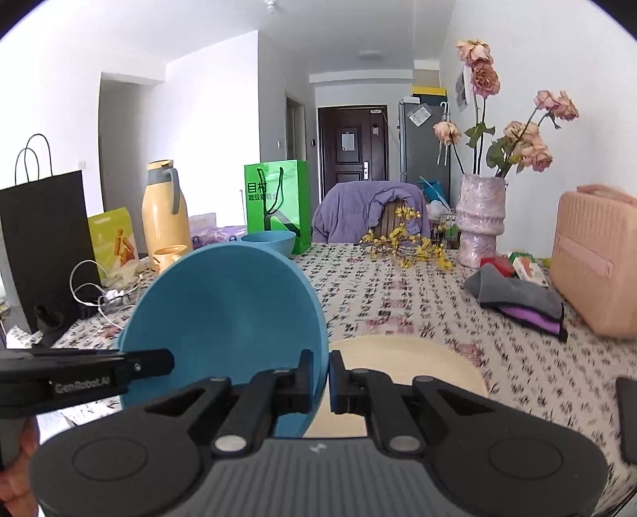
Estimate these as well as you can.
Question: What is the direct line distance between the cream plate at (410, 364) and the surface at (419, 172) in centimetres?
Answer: 305

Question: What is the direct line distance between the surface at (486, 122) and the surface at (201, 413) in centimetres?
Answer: 201

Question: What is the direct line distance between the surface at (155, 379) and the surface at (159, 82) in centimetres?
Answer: 403

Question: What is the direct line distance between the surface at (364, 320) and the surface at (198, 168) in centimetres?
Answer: 322

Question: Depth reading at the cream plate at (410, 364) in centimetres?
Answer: 32

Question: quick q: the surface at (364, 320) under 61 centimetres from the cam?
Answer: yes

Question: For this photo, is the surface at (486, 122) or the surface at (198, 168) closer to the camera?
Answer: surface at (486, 122)

